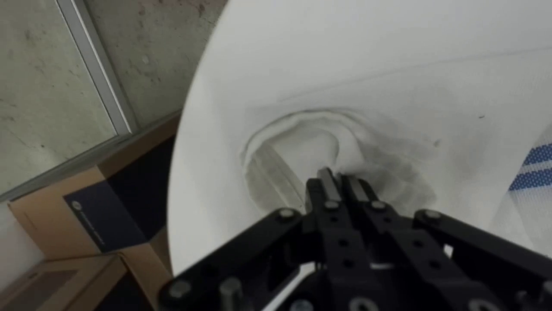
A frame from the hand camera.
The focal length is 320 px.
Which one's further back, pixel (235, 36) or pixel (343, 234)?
That's pixel (235, 36).

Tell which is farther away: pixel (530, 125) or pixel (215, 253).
Pixel (530, 125) is further.

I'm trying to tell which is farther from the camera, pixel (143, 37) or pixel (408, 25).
pixel (143, 37)

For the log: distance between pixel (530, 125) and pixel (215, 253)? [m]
Straight line: 0.178 m.

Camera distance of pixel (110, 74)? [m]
I'd say 1.236 m.

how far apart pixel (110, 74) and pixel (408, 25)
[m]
Around 1.296 m.

